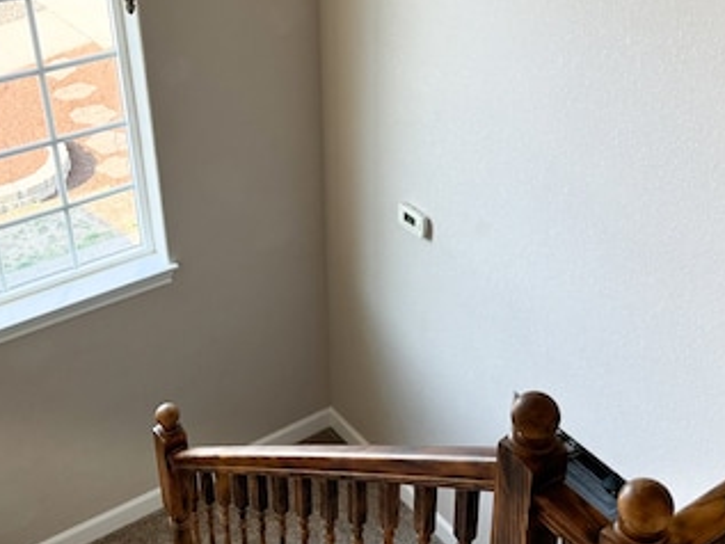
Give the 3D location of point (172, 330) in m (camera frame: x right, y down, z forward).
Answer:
(-0.78, 0.24, 4.36)

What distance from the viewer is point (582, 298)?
325cm

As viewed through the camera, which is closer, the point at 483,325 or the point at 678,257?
the point at 678,257

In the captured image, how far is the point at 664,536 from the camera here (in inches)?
53.6

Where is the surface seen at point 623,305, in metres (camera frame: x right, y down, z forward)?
(0.77, 0.10, 3.10)

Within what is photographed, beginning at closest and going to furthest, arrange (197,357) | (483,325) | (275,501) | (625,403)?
(275,501)
(625,403)
(483,325)
(197,357)

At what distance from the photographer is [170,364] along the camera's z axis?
4438 millimetres

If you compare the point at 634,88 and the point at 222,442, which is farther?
the point at 222,442

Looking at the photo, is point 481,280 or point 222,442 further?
point 222,442

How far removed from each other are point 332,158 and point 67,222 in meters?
1.10

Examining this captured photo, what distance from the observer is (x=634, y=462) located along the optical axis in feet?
10.7

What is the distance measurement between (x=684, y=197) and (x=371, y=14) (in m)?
1.51

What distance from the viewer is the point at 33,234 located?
400 centimetres

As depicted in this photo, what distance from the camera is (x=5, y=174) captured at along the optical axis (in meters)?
3.81

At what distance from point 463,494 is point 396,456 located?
16 centimetres

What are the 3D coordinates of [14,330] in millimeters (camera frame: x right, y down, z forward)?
(-1288, 213, 3915)

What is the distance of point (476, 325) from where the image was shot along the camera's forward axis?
3.84 metres

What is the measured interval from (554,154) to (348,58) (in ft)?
3.83

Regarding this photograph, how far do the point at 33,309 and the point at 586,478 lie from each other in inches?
82.5

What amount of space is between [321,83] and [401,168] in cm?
58

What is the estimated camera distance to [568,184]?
3.14 meters

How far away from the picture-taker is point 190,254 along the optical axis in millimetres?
4253

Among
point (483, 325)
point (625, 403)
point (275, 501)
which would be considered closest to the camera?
point (275, 501)
